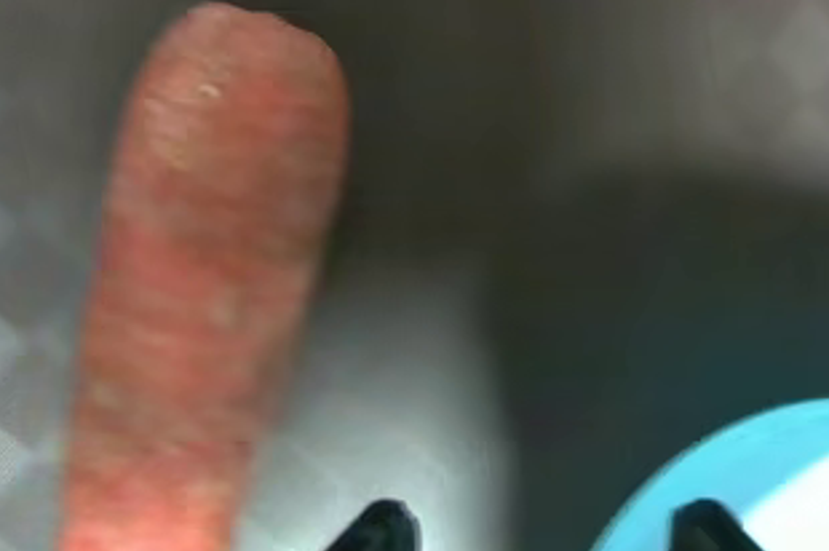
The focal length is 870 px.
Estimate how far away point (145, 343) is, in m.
0.10
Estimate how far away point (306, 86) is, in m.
0.11
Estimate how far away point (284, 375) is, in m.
0.13
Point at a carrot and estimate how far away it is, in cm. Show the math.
Position in the image: (228, 159)
Edge pixels: (82, 351), (279, 390)
Apparent span = sqrt((279 - 82)^2 + (390 - 351)^2) = 201 px
Actual span ≈ 2.4 cm
Depth = focal length * actual span / apparent span = 870 * 2.4 / 201 = 10.4 cm
